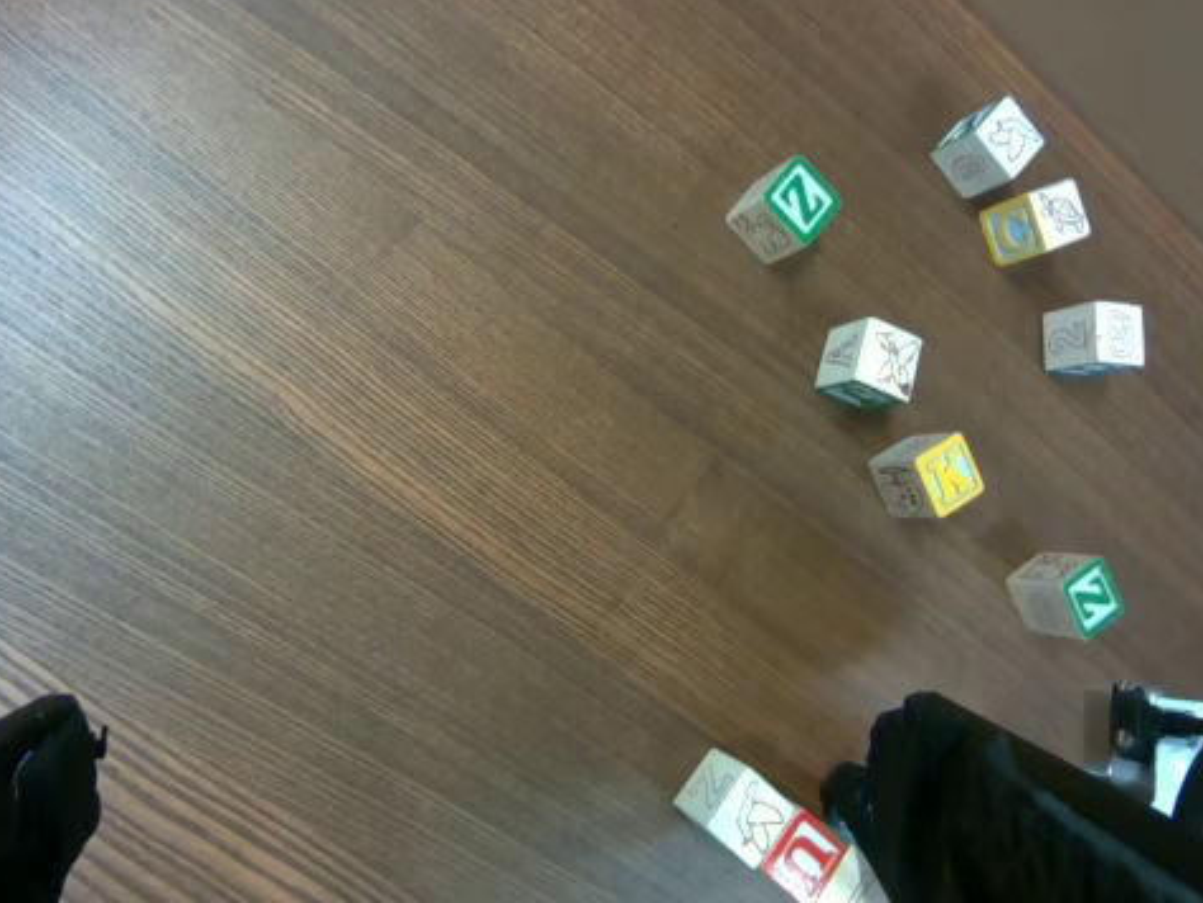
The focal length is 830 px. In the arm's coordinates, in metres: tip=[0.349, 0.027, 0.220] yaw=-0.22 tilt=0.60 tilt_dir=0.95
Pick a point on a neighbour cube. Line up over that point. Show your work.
Neighbour cube: at (988, 145)
Going straight down, the gripper lands at: (333, 586)
Gap right in the picture ≈ 0.295 m
Gap up in the picture ≈ 0.205 m
Picture right, in the arm's axes = (cos(yaw), sin(yaw)) = (cos(-0.22), sin(-0.22)) = (0.976, -0.218)
Picture up, in the arm's axes = (-sin(yaw), cos(yaw)) = (0.218, 0.976)
Move = gap right * picture right + gap up * picture up = 0.295 * (0.976, -0.218) + 0.205 * (0.218, 0.976) = (0.333, 0.136) m
Target = tip + move = (0.349, 0.027) + (0.333, 0.136) = (0.682, 0.163) m
Distance to move = sqrt(0.333^2 + 0.136^2) = 0.360 m
Lined up to begin with (within 0.02 m)? 0.360 >= 0.02, so no
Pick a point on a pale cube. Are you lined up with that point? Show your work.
Pale cube: at (869, 353)
Going straight down, the gripper lands at: (333, 586)
Gap right in the picture ≈ 0.224 m
Gap up in the picture ≈ 0.101 m
Picture right, in the arm's axes = (cos(yaw), sin(yaw)) = (cos(-0.22), sin(-0.22)) = (0.976, -0.218)
Picture up, in the arm's axes = (-sin(yaw), cos(yaw)) = (0.218, 0.976)
Move = gap right * picture right + gap up * picture up = 0.224 * (0.976, -0.218) + 0.101 * (0.218, 0.976) = (0.241, 0.050) m
Target = tip + move = (0.349, 0.027) + (0.241, 0.050) = (0.590, 0.077) m
Distance to move = sqrt(0.241^2 + 0.050^2) = 0.246 m
Lined up (within 0.02 m)? 0.246 >= 0.02, so no
